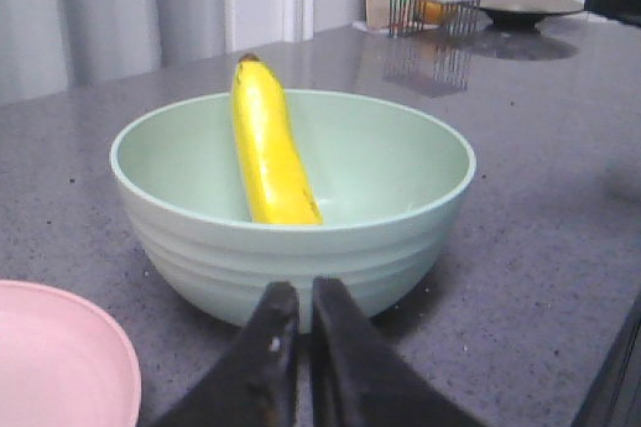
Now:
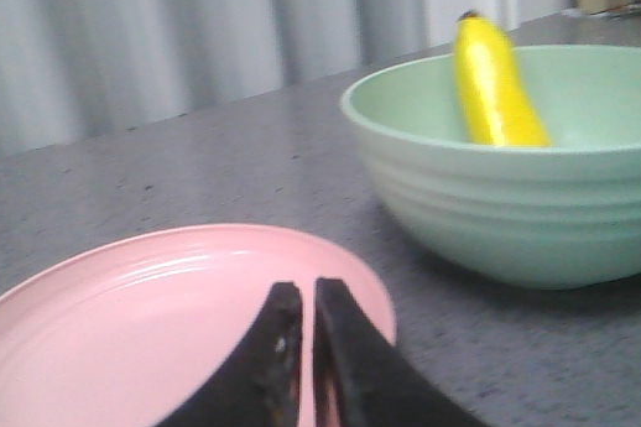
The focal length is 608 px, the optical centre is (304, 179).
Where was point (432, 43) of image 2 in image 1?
[232, 46]
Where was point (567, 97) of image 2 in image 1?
[329, 142]
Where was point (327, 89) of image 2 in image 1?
[118, 94]
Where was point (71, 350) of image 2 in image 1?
out of view
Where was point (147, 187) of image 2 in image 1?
out of view
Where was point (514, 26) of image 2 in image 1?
[307, 36]
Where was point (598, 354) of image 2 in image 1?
hidden
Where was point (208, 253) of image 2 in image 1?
out of view
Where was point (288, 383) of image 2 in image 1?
on the gripper
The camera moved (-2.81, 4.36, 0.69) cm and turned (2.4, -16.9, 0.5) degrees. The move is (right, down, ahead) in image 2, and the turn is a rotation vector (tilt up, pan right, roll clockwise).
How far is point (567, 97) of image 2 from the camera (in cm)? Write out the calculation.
Same point in image 1: (329, 142)
Lens distortion: small
Without the rotation = (329, 142) rotated by (-2.4, 16.9, -0.5) degrees = (516, 165)
Parallax in y = 165 - 97 = 68 px
Pixels from centre = 165 - 179 = -14 px
Depth = (focal length * move down - pixels from centre * move ahead) / parallax = (608 * 4.36 - (-14) * 0.69) / 68 = (2650.88 - (-9.66)) / 68 = 2660.54 / 68 = 39.1 cm
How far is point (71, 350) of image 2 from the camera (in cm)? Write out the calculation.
Same point in image 1: out of view, so can't triangulate
Estimated depth: about 29.5 cm
